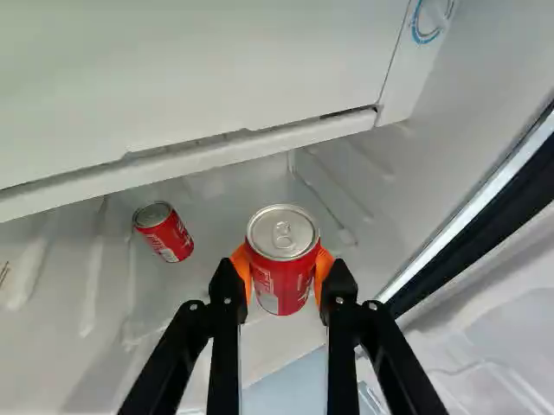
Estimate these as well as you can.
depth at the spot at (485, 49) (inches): 6
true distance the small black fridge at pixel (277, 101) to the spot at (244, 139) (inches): not in frame
